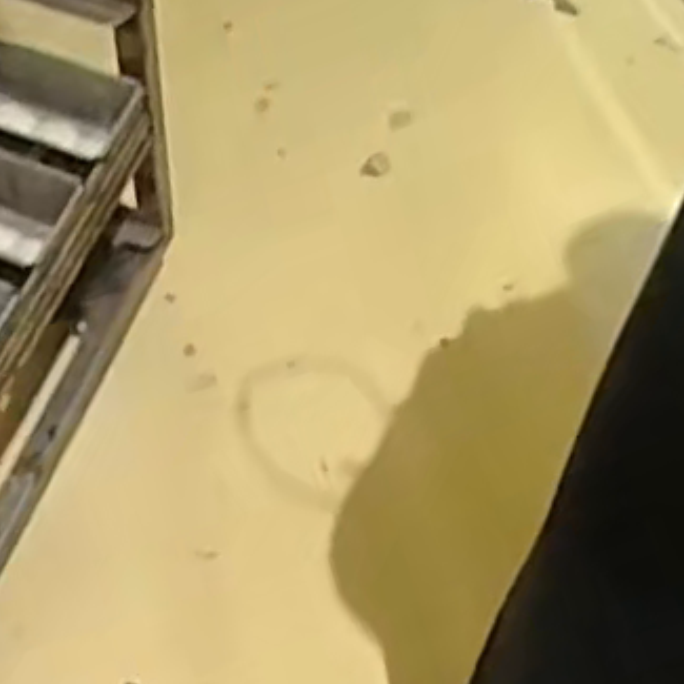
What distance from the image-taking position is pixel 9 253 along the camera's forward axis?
45.18 inches

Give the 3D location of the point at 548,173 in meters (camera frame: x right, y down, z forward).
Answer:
(0.275, -0.225, 1.710)

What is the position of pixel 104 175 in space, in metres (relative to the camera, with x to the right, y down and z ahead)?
(-0.220, -0.154, 1.166)

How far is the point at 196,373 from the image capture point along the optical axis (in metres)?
1.511

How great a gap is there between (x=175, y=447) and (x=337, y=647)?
29.4cm

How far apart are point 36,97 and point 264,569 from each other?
0.566 meters

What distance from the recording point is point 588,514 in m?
0.788

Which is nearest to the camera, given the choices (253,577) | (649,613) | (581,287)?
(649,613)

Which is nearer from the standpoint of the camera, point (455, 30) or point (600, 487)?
point (600, 487)

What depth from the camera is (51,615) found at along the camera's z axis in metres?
1.371

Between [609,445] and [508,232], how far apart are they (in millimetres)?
943

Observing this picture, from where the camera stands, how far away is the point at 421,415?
149.7 cm

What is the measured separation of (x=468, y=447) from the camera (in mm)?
1470

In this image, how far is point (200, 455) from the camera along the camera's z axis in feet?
4.815

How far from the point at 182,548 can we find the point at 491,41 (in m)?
0.820

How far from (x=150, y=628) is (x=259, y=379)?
32.1 cm

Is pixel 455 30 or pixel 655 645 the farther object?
pixel 455 30

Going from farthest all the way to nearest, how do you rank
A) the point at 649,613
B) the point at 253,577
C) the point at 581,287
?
the point at 581,287
the point at 253,577
the point at 649,613

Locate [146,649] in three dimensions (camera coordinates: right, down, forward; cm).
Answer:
(-21.1, 33.1, 136.3)

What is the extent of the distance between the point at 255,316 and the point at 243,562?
31.9cm

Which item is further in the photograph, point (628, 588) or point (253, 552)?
point (253, 552)

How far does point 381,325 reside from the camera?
1.592m

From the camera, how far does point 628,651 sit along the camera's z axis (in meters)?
0.789
